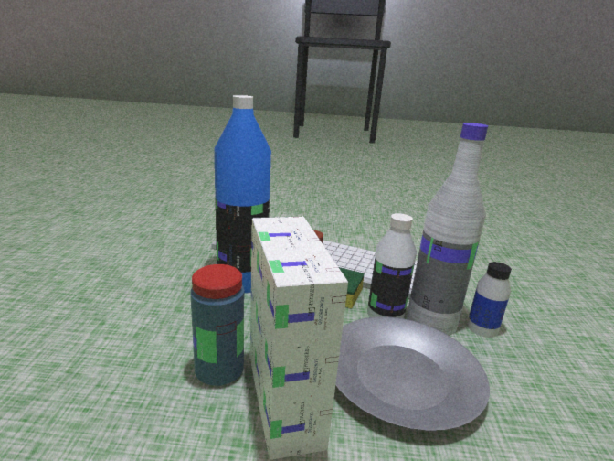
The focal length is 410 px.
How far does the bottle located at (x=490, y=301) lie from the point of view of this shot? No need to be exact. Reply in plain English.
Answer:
Looks like 23 inches.
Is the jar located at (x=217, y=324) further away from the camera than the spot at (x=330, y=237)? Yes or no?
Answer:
no
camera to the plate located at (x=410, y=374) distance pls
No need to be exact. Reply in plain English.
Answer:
Maybe 21 inches.
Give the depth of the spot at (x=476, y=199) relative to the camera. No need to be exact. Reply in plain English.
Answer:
Its depth is about 21 inches.
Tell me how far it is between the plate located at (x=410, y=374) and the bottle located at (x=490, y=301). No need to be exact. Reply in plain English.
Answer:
Approximately 7 inches.
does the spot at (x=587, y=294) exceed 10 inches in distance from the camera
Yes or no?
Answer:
yes
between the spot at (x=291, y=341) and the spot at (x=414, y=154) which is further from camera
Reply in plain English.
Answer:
The spot at (x=414, y=154), it's more distant.
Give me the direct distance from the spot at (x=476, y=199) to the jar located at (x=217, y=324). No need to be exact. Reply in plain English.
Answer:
They're about 14 inches apart.
